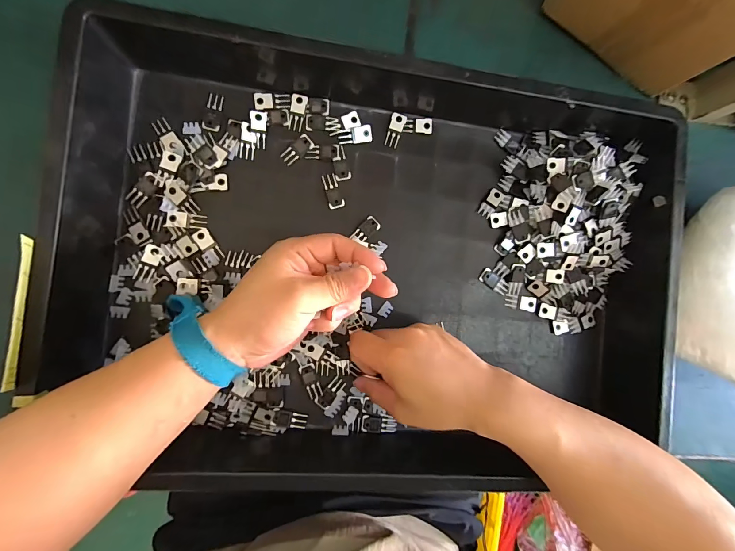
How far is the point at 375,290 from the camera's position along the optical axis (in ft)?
0.913

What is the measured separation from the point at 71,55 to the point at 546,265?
0.455 m

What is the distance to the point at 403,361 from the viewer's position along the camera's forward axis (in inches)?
11.15

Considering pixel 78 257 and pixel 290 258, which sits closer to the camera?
pixel 290 258

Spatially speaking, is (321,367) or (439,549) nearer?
(321,367)

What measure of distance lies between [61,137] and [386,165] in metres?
0.268

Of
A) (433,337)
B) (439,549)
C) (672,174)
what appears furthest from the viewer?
(439,549)

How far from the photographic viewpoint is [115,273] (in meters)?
0.328

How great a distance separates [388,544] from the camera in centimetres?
37.5

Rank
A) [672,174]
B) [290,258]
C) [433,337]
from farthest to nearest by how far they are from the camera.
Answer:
[672,174], [433,337], [290,258]

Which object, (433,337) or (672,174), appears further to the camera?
(672,174)

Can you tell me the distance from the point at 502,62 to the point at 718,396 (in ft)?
1.588

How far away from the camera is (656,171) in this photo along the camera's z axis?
348 millimetres

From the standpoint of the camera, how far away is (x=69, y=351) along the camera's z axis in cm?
31.5

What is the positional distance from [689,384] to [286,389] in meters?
0.481

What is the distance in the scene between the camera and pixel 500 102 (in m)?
0.378

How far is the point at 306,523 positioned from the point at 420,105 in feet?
1.565

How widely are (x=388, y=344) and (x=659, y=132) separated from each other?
349mm

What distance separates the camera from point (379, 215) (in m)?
0.363

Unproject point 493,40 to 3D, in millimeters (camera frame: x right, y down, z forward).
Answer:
(143, -266, 384)

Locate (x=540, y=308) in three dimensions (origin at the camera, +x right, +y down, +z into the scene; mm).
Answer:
(192, 37, 385)

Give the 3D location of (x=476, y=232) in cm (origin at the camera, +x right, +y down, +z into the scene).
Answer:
(11.8, -4.6, 37.4)

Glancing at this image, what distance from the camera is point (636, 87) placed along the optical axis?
40.6 cm
